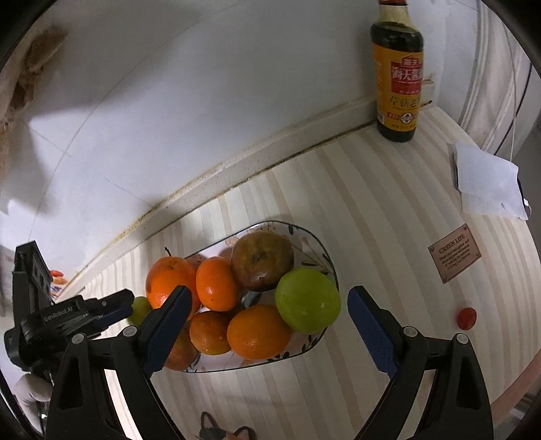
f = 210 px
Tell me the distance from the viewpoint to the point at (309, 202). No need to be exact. approximately 266 mm
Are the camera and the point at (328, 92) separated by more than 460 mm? nope
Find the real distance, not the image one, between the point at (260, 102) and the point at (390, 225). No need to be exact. approximately 216 mm
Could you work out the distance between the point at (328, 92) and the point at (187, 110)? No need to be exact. approximately 182 mm
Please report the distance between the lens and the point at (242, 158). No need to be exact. approximately 282 mm
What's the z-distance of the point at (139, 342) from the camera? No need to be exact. approximately 62 mm
